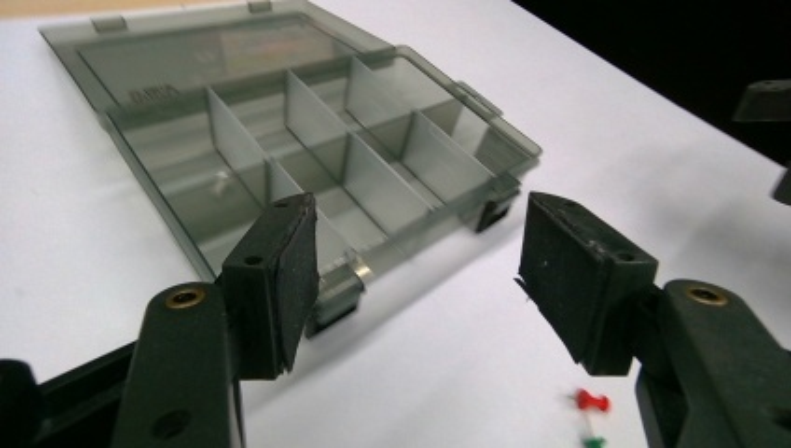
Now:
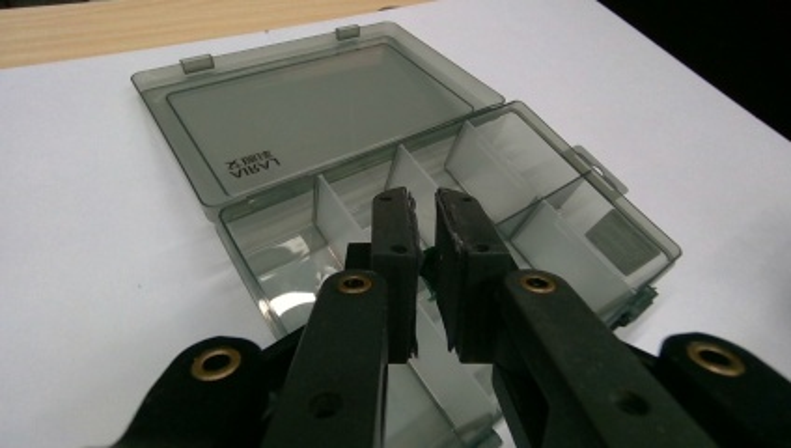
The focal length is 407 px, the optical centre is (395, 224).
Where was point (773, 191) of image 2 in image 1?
[648, 133]
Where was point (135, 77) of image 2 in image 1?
[45, 32]
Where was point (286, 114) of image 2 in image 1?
[195, 65]
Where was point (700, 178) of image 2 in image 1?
[585, 122]
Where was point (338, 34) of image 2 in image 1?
[251, 7]
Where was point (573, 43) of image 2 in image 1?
[476, 23]
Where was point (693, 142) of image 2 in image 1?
[580, 97]
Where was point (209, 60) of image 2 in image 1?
[121, 21]
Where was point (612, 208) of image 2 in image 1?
[488, 126]
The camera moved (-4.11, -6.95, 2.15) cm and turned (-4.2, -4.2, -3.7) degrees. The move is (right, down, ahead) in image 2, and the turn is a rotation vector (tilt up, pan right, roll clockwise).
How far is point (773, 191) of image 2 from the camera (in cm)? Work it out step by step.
Same point in image 1: (648, 133)
Lens distortion: small
Corrected for the turn = (648, 133) rotated by (4.2, 4.2, 3.7) degrees = (704, 114)
Disparity in y = 114 - 191 = -77 px
Pixels from centre = 114 - 224 = -110 px
Depth = (focal length × move down - pixels from centre × move ahead) / disparity = (407 × (-6.95) - (-110) × 2.15) / (-77) = (-2828.65 - (-236.5)) / (-77) = -2592.15 / (-77) = 33.7 cm
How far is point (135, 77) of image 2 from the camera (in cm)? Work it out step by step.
Same point in image 1: (45, 32)
Lens distortion: small
Corrected for the turn = (45, 32) rotated by (4.2, 4.2, 3.7) degrees = (95, -15)
Disparity in y = -15 - 77 = -92 px
Pixels from centre = -15 - 224 = -239 px
Depth = (focal length × move down - pixels from centre × move ahead) / disparity = (407 × (-6.95) - (-239) × 2.15) / (-92) = (-2828.65 - (-513.85)) / (-92) = -2314.8 / (-92) = 25.2 cm
